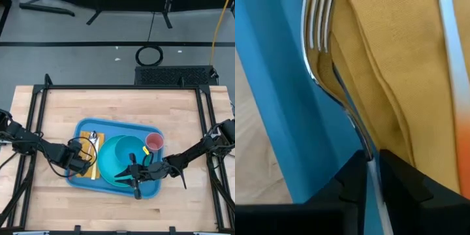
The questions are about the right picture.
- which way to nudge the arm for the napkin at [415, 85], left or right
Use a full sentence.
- To bring the tool in line with the napkin at [415, 85], nudge it right.
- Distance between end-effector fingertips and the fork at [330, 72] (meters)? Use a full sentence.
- The straight-line distance between the gripper tips and the fork at [330, 72] is 0.048m.
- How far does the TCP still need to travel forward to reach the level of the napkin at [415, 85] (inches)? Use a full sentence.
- The fingertips would come level with the napkin at [415, 85] after a forward move of 0.3in.
